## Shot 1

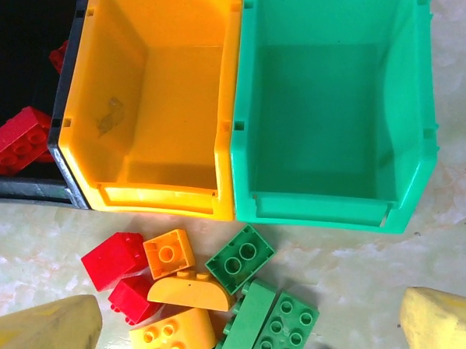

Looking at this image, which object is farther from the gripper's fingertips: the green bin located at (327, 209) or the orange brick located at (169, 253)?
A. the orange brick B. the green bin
A. the orange brick
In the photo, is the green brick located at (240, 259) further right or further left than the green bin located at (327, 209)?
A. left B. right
A. left
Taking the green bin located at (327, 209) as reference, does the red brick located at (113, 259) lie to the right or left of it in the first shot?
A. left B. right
A. left
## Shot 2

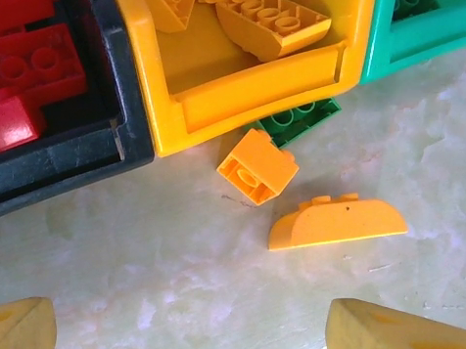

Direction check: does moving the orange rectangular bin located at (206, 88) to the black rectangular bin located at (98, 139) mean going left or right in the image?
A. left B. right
A. left
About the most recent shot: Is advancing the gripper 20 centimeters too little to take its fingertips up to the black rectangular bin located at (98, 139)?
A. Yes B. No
B. No
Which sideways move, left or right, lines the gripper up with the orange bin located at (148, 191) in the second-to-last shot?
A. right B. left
B. left
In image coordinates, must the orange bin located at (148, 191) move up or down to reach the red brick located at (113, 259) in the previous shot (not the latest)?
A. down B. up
A. down
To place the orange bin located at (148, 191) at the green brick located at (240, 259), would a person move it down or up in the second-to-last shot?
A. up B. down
B. down
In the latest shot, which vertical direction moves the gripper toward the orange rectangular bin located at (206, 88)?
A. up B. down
A. up
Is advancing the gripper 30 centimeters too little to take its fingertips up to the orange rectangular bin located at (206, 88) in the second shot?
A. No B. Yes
A. No
